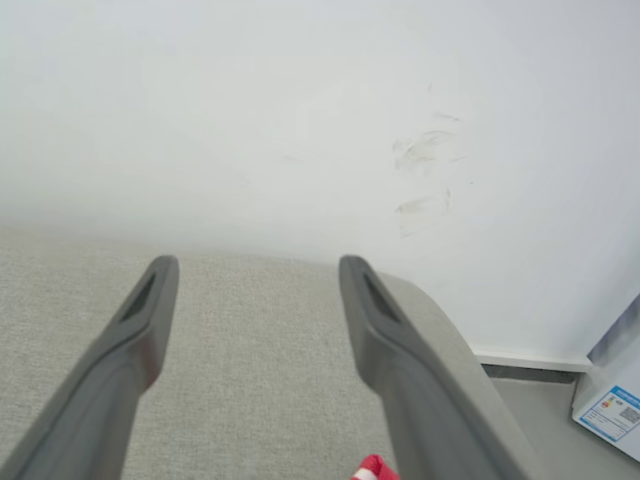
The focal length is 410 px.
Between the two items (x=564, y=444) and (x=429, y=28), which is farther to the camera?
(x=564, y=444)

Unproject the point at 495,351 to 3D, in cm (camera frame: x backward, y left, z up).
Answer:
(-88.7, -35.2, -22.8)

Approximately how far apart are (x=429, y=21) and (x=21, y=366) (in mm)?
575

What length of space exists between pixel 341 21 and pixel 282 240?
0.32 meters

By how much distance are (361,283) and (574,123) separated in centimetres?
67.1

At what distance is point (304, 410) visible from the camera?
311 mm

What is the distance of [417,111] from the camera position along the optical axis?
59.2cm

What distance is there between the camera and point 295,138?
0.58 m

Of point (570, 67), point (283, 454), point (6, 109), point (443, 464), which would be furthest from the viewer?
point (570, 67)

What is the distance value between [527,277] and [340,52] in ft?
1.74

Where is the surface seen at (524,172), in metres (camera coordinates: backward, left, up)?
(-0.673, -0.307, 0.104)

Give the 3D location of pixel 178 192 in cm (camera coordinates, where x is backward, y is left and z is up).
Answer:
(-59.1, 21.4, 7.2)

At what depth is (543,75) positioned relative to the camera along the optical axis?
23.46 inches

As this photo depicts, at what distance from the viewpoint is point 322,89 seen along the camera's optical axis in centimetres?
55.2

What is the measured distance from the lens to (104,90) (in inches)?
19.71

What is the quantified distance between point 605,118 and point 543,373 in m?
0.55

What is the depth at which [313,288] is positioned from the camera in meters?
0.45

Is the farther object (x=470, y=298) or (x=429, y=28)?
(x=470, y=298)

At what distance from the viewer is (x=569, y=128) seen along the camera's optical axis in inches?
25.46

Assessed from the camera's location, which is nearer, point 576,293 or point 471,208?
point 471,208

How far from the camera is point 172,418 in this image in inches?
10.60

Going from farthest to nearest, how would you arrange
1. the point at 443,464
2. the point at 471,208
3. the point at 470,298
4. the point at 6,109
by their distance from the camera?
1. the point at 470,298
2. the point at 471,208
3. the point at 6,109
4. the point at 443,464

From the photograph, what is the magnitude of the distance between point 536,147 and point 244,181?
43.6 cm
